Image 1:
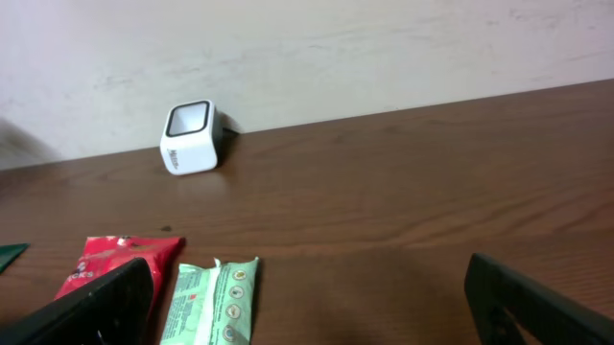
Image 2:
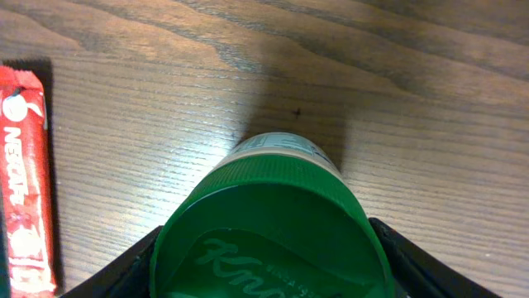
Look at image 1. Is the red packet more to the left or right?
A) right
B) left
B

